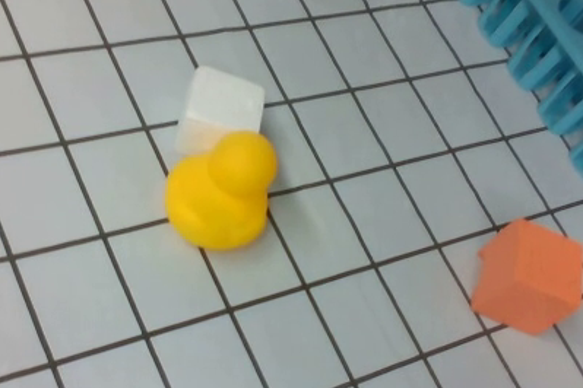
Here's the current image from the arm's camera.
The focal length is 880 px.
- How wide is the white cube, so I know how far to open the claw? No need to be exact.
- About 4cm.
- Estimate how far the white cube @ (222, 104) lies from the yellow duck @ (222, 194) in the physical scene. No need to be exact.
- About 5cm.
